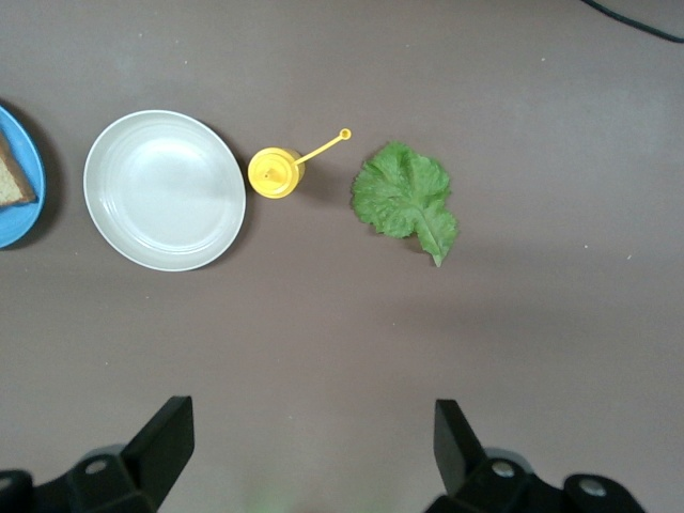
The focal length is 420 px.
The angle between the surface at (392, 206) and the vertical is 78 degrees.
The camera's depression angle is 75 degrees.
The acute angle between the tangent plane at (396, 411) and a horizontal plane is 0 degrees.
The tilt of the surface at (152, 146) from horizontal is 8 degrees.
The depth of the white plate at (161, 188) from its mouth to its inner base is 1.9 centimeters.
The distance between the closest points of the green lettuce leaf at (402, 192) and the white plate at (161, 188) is 13.4 centimeters.
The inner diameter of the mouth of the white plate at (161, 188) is 18.7 centimeters.
